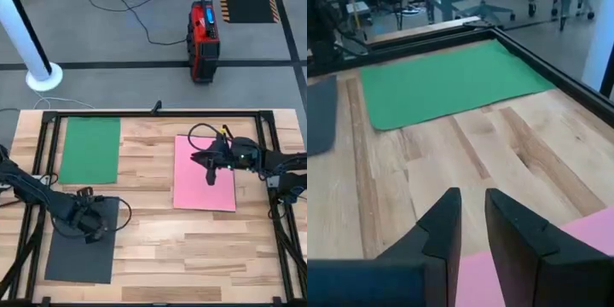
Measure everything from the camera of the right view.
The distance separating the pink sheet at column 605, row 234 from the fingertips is 206 millimeters.
